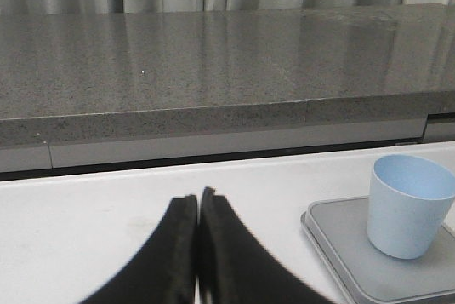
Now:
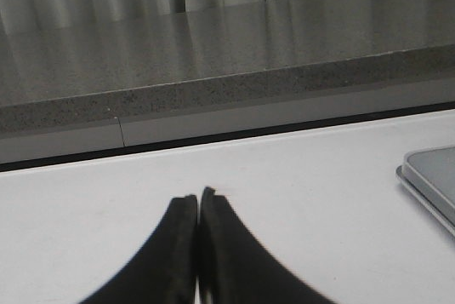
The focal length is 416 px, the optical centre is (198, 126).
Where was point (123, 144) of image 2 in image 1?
[51, 165]
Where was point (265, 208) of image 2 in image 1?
hidden
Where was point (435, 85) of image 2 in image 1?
[343, 128]
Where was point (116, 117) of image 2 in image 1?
[45, 142]
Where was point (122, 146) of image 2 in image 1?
[49, 168]
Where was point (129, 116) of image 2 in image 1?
[59, 141]
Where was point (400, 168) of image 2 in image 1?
[304, 215]
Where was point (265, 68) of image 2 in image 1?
[196, 105]
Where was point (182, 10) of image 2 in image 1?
[120, 10]
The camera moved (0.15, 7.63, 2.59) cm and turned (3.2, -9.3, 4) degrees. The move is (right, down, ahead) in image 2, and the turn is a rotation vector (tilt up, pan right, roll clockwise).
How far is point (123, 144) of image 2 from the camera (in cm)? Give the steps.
In image 1: (51, 165)
Lens distortion: small
With the camera's turn undone = (51, 165) rotated by (-3.2, 9.3, -4) degrees = (126, 194)
Disparity in y = 194 − 144 = 50 px
Pixels from centre = 194 − 126 = 68 px
Depth = (focal length × move down − pixels from centre × move ahead) ÷ disparity = (416 × 7.63 − 68 × 2.59) ÷ 50 = (3174.08 − 176.12) ÷ 50 = 2997.96 ÷ 50 = 60.0 cm
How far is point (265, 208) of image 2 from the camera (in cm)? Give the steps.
In image 1: hidden, so can't triangulate
Depth ≈ 43.5 cm
